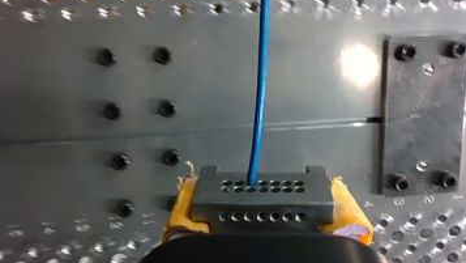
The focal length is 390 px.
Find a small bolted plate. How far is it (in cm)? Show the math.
Pixel: (426, 73)
Endpoints: (424, 192), (427, 35)
Span in pixels = √((427 - 424)² + (192 - 35)²) = 157 px
Actual span ≈ 9.6 cm
Distance from the camera = focal length · actual span / span in pixels = 390 · 9.6 / 157 = 23.8 cm
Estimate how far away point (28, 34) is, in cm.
21.5
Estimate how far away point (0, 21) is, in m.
0.212
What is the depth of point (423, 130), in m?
0.241
